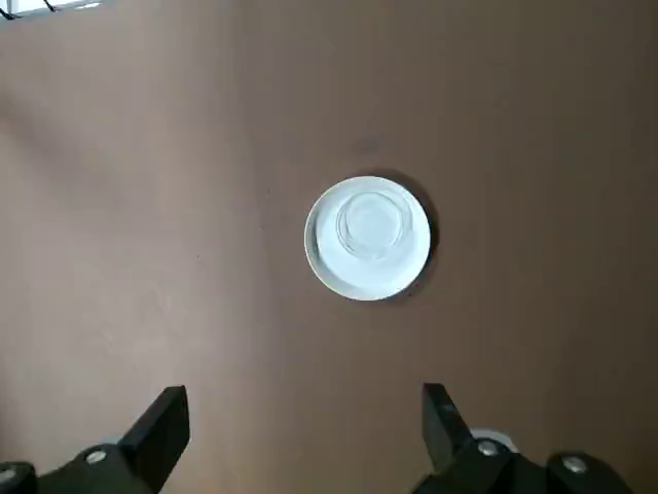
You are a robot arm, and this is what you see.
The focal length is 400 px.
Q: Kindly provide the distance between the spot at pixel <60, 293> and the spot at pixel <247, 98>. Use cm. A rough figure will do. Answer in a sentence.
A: The straight-line distance between the spot at pixel <60, 293> and the spot at pixel <247, 98> is 45 cm.
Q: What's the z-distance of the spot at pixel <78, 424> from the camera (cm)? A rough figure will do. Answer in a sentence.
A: Relative to the camera, the spot at pixel <78, 424> sits at a depth of 70 cm.
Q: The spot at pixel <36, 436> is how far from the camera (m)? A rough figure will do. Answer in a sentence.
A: The spot at pixel <36, 436> lies at roughly 0.71 m from the camera.
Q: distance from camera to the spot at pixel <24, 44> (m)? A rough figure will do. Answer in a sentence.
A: The range from the camera to the spot at pixel <24, 44> is 0.59 m.
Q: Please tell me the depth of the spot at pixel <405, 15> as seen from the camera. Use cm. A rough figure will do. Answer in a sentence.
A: Looking through the camera, the spot at pixel <405, 15> is about 55 cm away.
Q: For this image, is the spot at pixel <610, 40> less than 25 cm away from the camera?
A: Nope
